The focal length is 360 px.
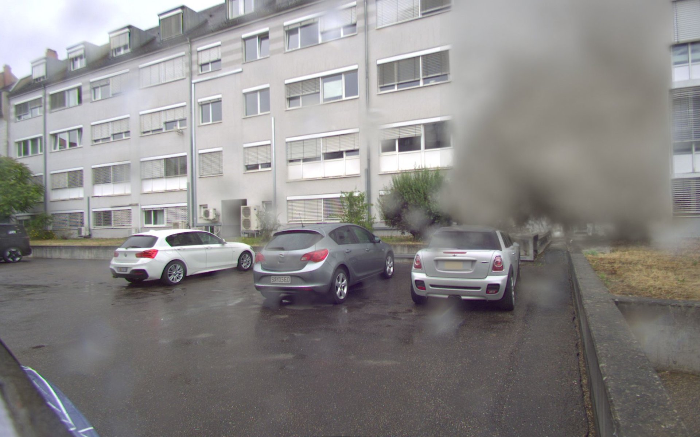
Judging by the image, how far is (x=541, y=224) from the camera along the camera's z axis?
14.4 metres

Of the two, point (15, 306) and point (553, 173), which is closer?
point (15, 306)

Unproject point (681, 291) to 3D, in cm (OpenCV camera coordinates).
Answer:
(359, 77, 388)

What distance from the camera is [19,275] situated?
42.1 feet

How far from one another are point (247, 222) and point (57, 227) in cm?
1912

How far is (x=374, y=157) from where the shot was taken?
17356mm

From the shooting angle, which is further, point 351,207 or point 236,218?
point 236,218

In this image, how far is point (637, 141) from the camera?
1320 centimetres

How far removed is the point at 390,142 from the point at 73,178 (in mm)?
27348

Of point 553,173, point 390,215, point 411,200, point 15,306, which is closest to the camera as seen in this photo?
point 15,306

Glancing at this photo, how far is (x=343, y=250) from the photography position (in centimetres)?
694

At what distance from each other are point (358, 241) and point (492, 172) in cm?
983

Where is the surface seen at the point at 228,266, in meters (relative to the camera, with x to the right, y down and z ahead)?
(-3.58, 1.47, 11.21)

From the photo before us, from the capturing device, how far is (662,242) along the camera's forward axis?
9.17 m

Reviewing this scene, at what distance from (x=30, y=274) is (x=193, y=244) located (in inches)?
291

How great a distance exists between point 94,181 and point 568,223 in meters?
29.8

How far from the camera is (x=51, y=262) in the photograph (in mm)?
17395

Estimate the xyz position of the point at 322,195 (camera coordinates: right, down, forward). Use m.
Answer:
(-1.10, -1.07, 18.53)

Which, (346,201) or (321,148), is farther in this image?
(321,148)

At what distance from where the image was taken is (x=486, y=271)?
573cm

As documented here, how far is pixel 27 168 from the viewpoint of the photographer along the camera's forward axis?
2998cm

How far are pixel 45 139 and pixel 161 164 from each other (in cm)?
1333

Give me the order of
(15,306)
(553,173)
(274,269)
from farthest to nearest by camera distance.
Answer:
(553,173), (15,306), (274,269)
